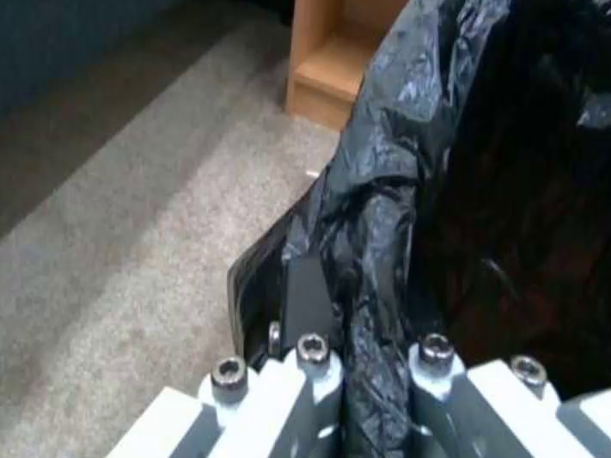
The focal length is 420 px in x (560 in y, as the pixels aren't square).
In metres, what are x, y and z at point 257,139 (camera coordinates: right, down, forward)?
(-0.084, -0.117, 0.741)

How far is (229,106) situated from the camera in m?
0.797

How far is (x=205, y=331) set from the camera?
495mm

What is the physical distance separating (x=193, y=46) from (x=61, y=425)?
685mm

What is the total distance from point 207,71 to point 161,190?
307mm

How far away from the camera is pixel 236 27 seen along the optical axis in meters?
1.017

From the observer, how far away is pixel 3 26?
13.85 inches

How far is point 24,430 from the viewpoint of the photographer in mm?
400

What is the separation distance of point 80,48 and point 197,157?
10.42 inches

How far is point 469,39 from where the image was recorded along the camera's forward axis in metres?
0.133

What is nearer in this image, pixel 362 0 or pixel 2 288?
pixel 2 288

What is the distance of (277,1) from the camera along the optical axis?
1.100m

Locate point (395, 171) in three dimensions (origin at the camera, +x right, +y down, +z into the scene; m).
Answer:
(0.025, -0.012, 0.119)

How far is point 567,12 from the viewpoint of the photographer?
146 mm

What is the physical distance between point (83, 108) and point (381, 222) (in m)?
0.760

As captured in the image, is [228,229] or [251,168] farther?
[251,168]

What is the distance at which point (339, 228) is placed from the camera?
0.122 meters

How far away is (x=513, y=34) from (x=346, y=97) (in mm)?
621

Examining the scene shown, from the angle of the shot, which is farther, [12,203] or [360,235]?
[12,203]

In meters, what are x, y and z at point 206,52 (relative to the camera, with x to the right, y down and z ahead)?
(-0.214, -0.286, 0.918)

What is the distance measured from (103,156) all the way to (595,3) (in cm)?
66.4

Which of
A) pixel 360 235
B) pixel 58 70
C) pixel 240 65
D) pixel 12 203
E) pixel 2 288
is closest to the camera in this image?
pixel 360 235

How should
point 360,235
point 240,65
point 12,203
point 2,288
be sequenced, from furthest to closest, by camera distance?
point 240,65, point 12,203, point 2,288, point 360,235
